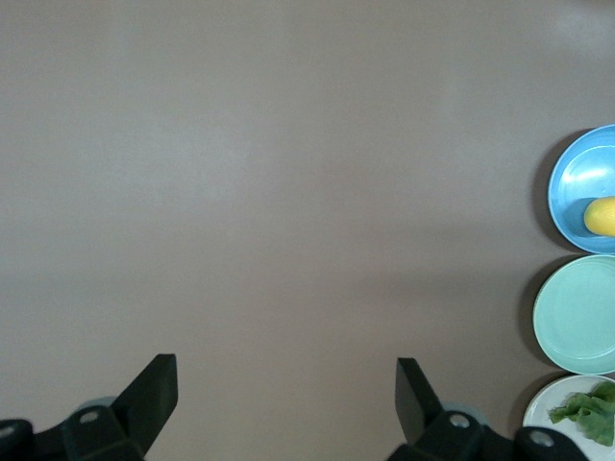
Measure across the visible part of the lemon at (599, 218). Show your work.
True span ≈ 5.5 cm
Edge pixels: (599, 198), (599, 234)
Span in the image = 234 − 198 = 36 px
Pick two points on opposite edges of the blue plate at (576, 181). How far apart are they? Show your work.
True span ≈ 17.2 cm
Edge pixels: (581, 136), (581, 249)
Span in the image = 249 − 136 = 113 px
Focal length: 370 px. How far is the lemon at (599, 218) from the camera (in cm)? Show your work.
Distance from the camera = focal length × true span / span in the image = 370 × 5.5 / 36 = 56.5 cm
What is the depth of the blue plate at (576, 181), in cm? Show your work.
Distance from the camera = focal length × true span / span in the image = 370 × 17.2 / 113 = 56.3 cm
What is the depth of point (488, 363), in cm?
62.3
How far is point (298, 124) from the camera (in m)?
0.582
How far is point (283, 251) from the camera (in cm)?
60.6
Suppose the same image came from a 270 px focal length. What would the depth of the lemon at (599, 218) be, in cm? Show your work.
Distance from the camera = focal length × true span / span in the image = 270 × 5.5 / 36 = 41.2 cm
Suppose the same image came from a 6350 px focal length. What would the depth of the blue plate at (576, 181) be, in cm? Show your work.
Distance from the camera = focal length × true span / span in the image = 6350 × 17.2 / 113 = 966.5 cm
